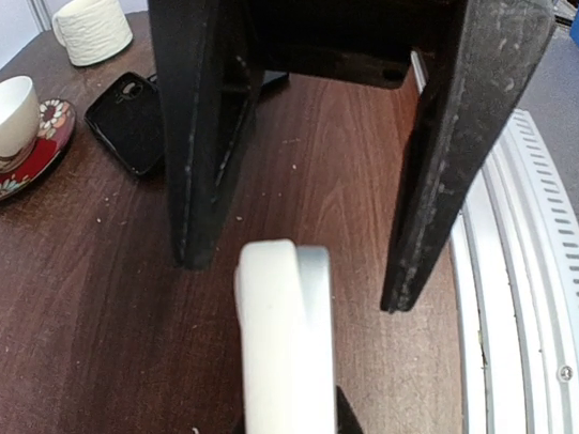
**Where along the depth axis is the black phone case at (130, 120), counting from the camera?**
12.8 inches

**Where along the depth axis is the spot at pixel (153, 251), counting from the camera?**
9.8 inches

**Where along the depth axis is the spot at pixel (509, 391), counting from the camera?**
6.9 inches

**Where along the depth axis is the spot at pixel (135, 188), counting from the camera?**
11.2 inches

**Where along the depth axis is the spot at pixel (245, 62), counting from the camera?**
3.8 inches

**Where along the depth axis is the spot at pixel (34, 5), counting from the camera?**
21.9 inches

